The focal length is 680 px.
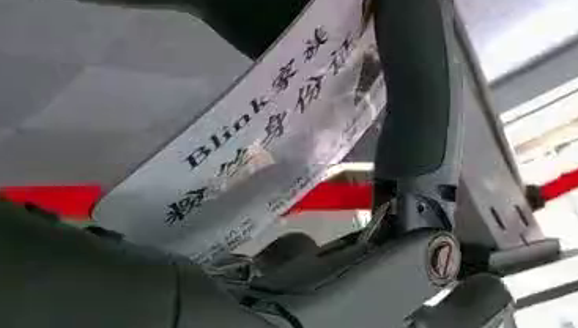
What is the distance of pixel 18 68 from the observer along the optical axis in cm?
209.8

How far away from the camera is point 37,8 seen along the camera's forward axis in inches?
72.21

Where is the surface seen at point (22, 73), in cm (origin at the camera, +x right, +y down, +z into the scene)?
(-77.3, -27.2, 212.9)

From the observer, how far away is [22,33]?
1.926m

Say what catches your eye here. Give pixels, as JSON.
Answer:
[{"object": "white card", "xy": [273, 123]}]

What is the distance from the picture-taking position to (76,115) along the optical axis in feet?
8.095

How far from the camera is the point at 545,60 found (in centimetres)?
327.4

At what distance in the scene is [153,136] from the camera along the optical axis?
110.45 inches

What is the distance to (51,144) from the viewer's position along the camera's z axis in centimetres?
263.8

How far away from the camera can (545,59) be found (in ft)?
10.631

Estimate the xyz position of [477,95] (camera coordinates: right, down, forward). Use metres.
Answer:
(0.447, -0.161, 1.561)
